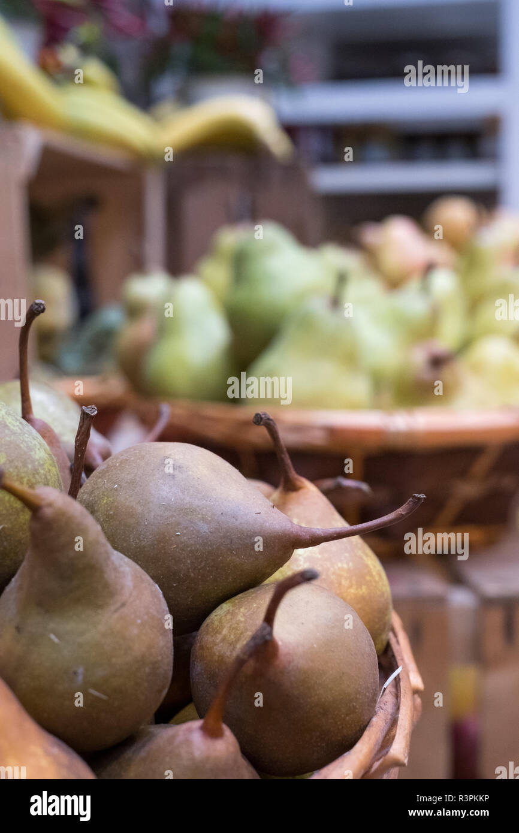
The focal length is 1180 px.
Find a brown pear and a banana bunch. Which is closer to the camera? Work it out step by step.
Brown pear: pixel (198, 525), depth ≈ 48.4 cm
Banana bunch: pixel (226, 125), depth ≈ 124.7 cm
Comparison: 48.4 < 124.7
Closer: brown pear
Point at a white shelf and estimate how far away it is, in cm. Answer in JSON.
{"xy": [389, 102], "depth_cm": 191.6}
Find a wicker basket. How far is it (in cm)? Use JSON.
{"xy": [386, 719], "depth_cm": 47.9}
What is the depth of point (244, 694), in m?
0.467
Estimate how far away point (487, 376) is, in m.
0.871
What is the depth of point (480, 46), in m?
2.054
